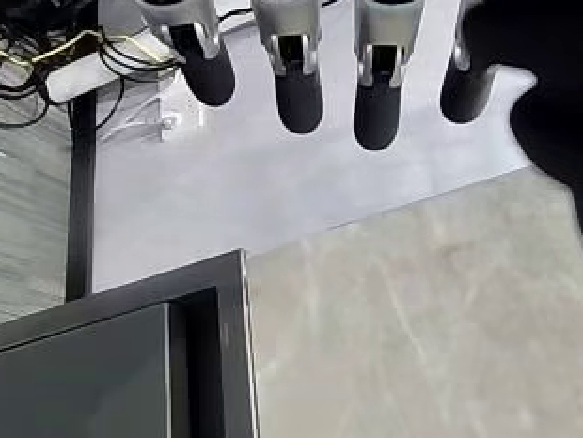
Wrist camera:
proximity winner the point at 38,94 vs the point at 269,25: The point at 269,25
the point at 420,363 z distance from camera: 27.4 centimetres
the point at 226,288 depth: 33.2 centimetres
